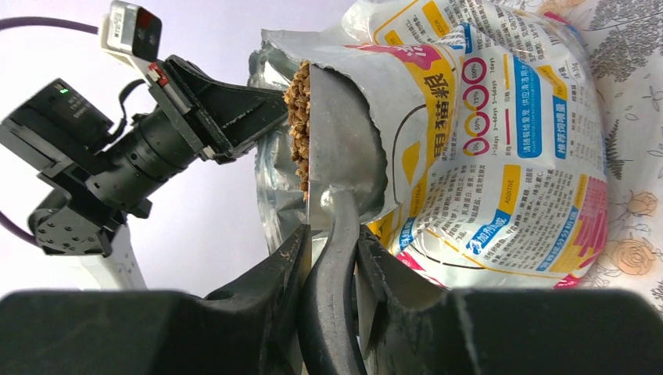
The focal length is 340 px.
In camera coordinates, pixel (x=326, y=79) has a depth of 15.5 cm.
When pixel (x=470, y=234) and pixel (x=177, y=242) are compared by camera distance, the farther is pixel (x=177, y=242).
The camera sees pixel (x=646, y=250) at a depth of 24.0 cm.
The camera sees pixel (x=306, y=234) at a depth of 13.1 cm.
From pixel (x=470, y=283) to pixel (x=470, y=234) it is 4.3 cm.
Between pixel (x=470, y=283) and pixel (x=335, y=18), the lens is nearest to pixel (x=470, y=283).
